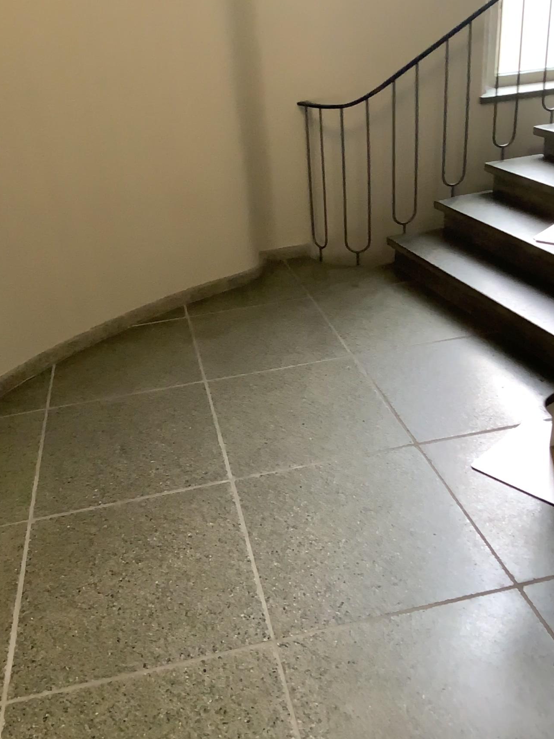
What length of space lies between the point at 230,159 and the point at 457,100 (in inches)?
60.0

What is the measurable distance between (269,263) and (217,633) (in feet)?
9.08

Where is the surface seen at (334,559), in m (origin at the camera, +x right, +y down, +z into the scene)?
(0.17, 0.55, 2.03)

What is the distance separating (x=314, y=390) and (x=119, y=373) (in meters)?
0.92

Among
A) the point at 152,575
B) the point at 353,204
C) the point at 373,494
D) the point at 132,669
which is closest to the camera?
the point at 132,669

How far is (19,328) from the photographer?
3089mm

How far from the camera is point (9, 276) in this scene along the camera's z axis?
9.79 ft

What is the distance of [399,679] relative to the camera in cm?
167

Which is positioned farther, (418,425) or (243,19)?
(243,19)

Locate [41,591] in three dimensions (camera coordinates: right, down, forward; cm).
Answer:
(-68, 64, 199)

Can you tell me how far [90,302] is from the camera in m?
3.41

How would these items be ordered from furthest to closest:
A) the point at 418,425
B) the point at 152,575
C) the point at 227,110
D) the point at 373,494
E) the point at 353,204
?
1. the point at 353,204
2. the point at 227,110
3. the point at 418,425
4. the point at 373,494
5. the point at 152,575

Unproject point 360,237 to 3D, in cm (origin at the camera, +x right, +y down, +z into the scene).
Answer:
(53, -84, 434)

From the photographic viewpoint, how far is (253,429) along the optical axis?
2.66 metres

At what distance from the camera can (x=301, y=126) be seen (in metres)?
3.98

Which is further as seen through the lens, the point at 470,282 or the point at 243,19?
the point at 243,19

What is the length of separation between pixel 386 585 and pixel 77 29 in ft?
8.51

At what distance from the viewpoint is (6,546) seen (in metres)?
2.17

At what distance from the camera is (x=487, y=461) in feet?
7.75

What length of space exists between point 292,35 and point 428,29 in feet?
2.65

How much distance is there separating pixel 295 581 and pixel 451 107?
327cm

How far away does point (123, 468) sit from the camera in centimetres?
250

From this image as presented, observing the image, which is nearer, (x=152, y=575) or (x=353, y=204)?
(x=152, y=575)
